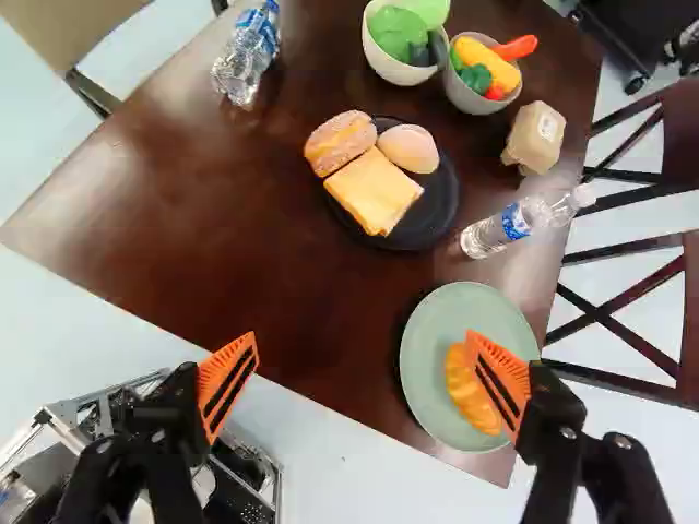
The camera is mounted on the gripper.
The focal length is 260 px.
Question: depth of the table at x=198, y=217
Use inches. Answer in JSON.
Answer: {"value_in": 14.3}

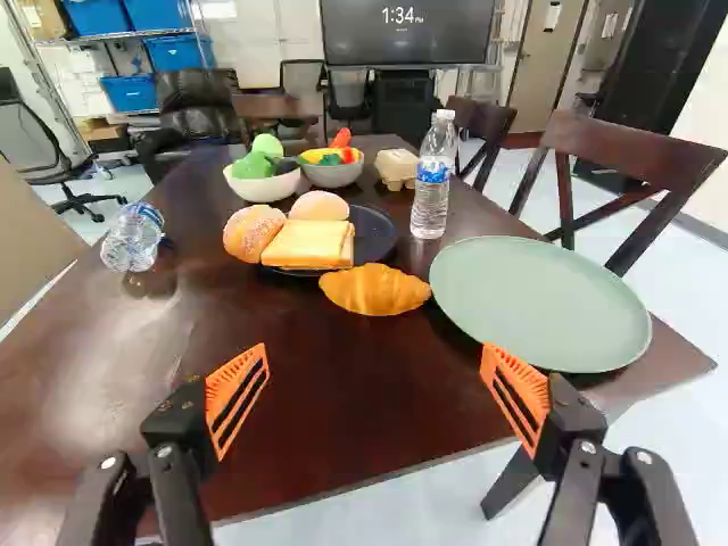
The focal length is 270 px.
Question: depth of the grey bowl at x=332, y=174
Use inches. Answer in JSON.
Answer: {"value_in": 24.4}

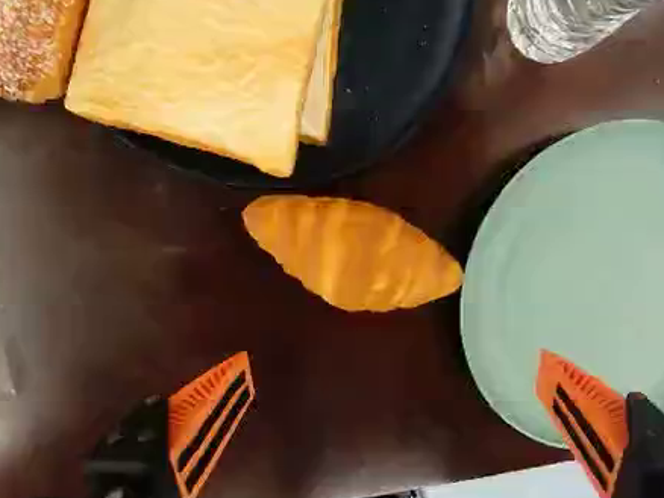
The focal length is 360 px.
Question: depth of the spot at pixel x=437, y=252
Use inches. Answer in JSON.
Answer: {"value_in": 8.8}

